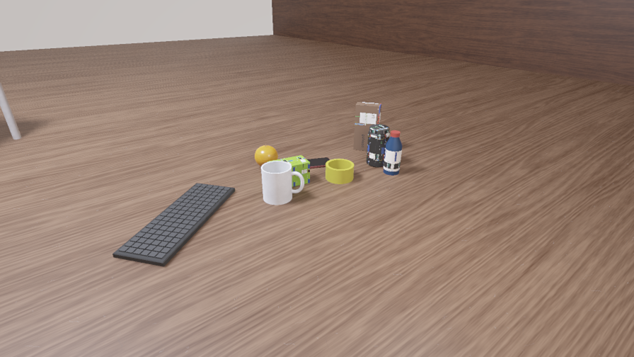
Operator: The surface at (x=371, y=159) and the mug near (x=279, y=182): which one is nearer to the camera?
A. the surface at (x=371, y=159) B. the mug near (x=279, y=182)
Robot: B
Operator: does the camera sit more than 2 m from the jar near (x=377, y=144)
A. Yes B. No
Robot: B
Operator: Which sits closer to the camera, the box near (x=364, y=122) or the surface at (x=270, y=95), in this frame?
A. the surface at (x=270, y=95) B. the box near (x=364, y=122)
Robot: B
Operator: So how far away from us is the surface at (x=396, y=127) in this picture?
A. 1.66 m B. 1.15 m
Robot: A
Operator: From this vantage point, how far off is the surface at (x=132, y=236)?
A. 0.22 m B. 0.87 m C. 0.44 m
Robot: B
